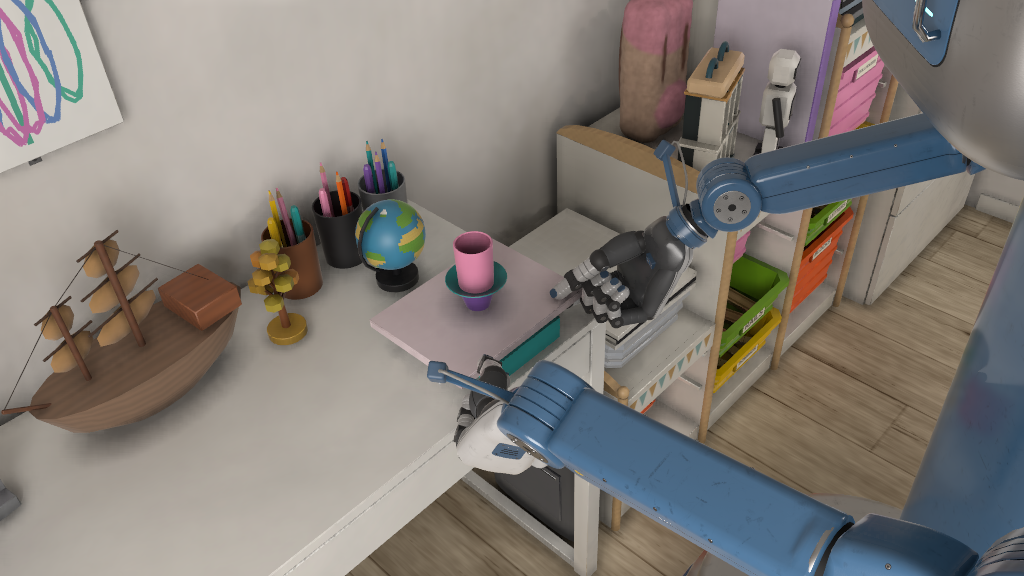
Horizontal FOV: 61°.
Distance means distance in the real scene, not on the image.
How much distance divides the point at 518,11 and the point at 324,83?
1.470ft

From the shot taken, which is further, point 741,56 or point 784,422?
point 784,422

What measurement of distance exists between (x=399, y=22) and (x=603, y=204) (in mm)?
629

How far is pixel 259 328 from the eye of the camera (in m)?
1.34

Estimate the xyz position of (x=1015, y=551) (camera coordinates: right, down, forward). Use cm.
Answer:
(33.3, 17.4, 57.6)

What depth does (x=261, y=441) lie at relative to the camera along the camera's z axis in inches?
46.08

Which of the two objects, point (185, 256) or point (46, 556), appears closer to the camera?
point (46, 556)

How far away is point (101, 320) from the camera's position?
1.27 metres

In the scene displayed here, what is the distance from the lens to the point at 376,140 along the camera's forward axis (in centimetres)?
151.8

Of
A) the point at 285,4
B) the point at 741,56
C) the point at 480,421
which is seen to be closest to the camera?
the point at 480,421

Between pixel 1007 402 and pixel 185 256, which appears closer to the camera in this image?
pixel 1007 402

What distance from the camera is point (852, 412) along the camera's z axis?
2103mm

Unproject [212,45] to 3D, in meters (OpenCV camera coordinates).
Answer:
(-0.418, -0.338, 1.216)

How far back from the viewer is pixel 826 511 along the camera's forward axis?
0.66 metres

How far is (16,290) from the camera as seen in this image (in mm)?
1160

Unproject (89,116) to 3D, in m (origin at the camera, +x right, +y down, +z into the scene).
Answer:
(-0.539, -0.219, 1.113)

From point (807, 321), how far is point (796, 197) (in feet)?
4.10

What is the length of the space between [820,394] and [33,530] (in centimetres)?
172.7

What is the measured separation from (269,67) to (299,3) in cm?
10.4

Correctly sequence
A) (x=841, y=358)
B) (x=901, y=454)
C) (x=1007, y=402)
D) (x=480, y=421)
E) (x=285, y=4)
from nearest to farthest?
(x=480, y=421) → (x=1007, y=402) → (x=285, y=4) → (x=901, y=454) → (x=841, y=358)

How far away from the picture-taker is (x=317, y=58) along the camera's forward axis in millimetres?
1354

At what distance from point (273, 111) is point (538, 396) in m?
0.75

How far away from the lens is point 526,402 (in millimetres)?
822
